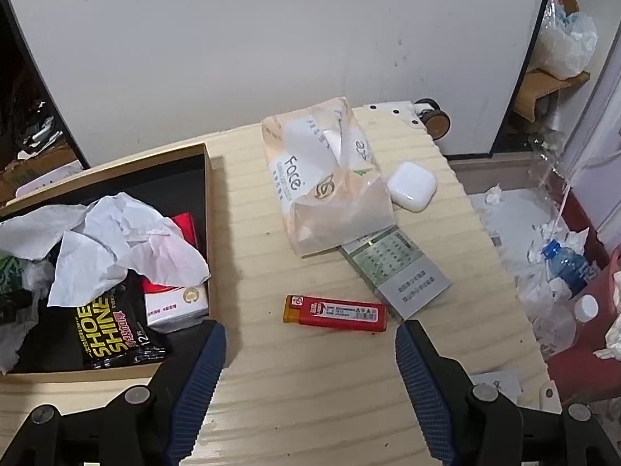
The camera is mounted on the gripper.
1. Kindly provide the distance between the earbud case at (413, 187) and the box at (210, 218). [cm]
Roughly 18.3 centimetres.
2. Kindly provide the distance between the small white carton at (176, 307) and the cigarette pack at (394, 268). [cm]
Roughly 16.7 centimetres.
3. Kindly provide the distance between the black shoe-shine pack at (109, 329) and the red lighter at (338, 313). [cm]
Roughly 17.1 centimetres.
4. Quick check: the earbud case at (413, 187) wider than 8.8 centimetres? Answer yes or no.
No.
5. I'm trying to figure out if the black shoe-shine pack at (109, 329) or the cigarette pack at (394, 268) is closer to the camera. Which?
The black shoe-shine pack is closer.
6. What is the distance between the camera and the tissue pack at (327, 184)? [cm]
The depth is 24.7 centimetres.
